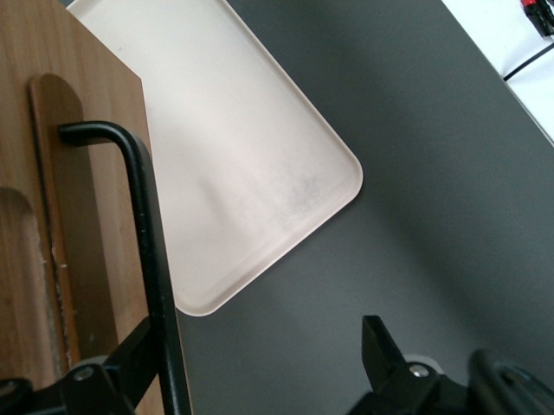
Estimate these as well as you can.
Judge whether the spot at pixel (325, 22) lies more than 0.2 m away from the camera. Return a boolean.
True
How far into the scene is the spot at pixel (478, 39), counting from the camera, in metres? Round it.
0.39 m
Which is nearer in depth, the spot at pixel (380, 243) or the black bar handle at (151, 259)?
The black bar handle at (151, 259)
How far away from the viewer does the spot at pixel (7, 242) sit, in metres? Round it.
0.11 m
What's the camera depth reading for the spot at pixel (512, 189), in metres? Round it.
0.38 m
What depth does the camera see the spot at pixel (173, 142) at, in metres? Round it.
0.39 m
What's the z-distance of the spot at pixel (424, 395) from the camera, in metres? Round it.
0.08 m
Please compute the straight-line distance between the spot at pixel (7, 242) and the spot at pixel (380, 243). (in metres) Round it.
0.34 m
